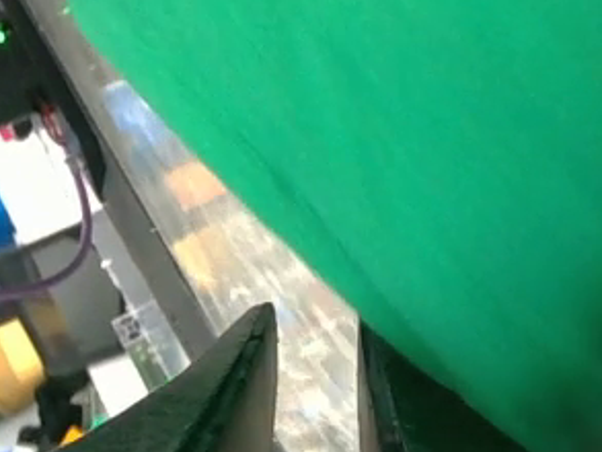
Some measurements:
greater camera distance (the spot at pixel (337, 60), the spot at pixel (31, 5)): the spot at pixel (31, 5)
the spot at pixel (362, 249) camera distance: 5.0 inches
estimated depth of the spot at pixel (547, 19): 2.7 inches
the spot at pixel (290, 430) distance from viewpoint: 12.1 inches
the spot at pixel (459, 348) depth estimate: 4.4 inches
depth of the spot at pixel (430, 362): 4.8 inches
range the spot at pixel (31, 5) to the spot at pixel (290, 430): 11.4 inches
